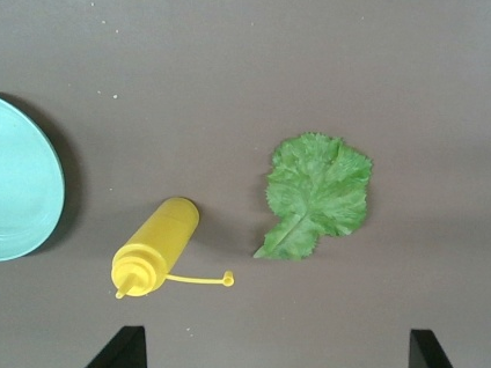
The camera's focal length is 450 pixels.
Would a leftward sideways sweep of the gripper, in the camera's view, be the direction that could clip the yellow squeeze bottle at x=156, y=242?
Answer:
Yes.
Sliding the yellow squeeze bottle at x=156, y=242 straight sideways out of the frame, which way is the shorter trip, left or right?
Answer:
Left.
